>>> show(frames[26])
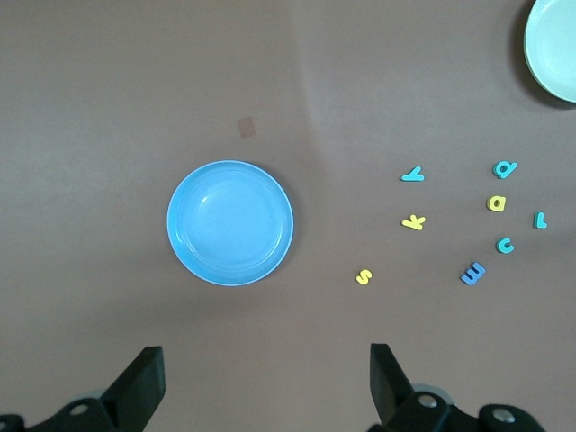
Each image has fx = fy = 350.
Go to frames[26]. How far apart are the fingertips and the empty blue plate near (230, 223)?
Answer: 41 centimetres in a straight line.
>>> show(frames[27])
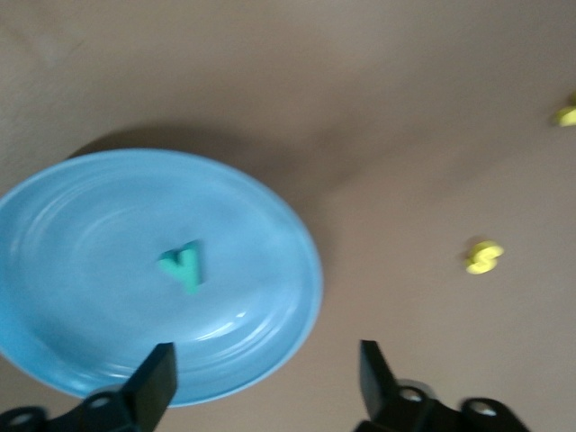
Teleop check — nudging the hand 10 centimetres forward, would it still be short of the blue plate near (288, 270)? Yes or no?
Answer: No.
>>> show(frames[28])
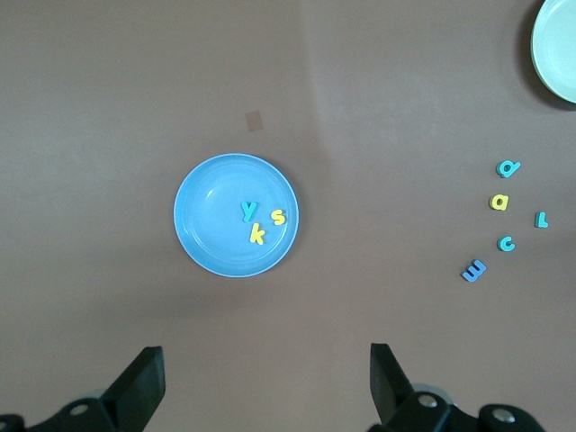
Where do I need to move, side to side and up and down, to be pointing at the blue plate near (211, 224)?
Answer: Needs 12 centimetres to the left and 2 centimetres up to point at the blue plate near (211, 224).
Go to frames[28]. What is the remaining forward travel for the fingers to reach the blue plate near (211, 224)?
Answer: The blue plate near (211, 224) is 41 centimetres ahead.
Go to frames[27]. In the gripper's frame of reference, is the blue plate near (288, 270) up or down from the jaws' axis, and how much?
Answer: You need 2 centimetres up.
